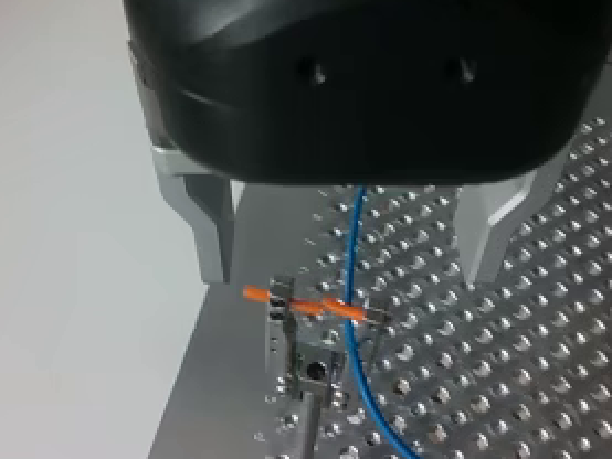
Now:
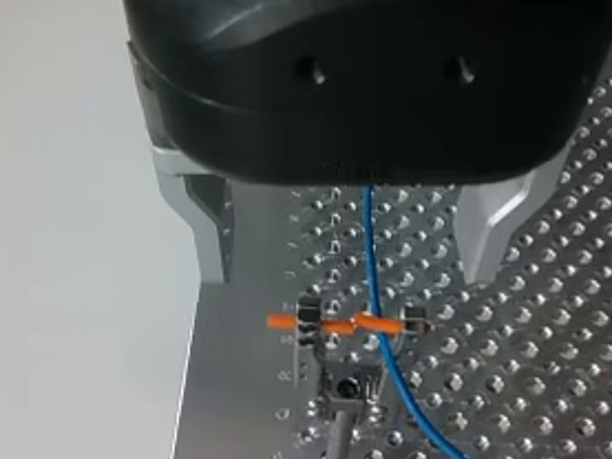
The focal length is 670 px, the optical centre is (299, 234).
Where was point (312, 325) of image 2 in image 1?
[282, 301]
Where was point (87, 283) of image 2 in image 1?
[113, 248]
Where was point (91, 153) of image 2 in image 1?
[139, 128]
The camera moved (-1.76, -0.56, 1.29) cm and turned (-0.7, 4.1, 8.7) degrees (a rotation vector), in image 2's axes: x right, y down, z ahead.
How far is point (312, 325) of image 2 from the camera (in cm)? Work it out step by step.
Same point in image 1: (282, 301)
Lens distortion: small
Without the rotation = (282, 301) rotated by (0.7, -4.1, -8.7) degrees = (244, 298)
Parallax in x = 244 − 312 = -68 px
Pixels from centre = 244 − 299 = -55 px
Depth = (focal length × move right − pixels from centre × move ahead) / parallax = (670 × (-1.76) − (-55) × 1.29) / (-68) = (-1179.2 − (-70.95)) / (-68) = -1108.25 / (-68) = 16.3 cm
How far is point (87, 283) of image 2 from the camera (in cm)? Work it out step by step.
Same point in image 1: (113, 248)
Lens distortion: small
Without the rotation = (113, 248) rotated by (0.7, -4.1, -8.7) degrees = (64, 272)
Parallax in x = 64 − 87 = -23 px
Pixels from centre = 64 − 299 = -235 px
Depth = (focal length × move right − pixels from centre × move ahead) / parallax = (670 × (-1.76) − (-235) × 1.29) / (-23) = (-1179.2 − (-303.15)) / (-23) = -876.05 / (-23) = 38.1 cm
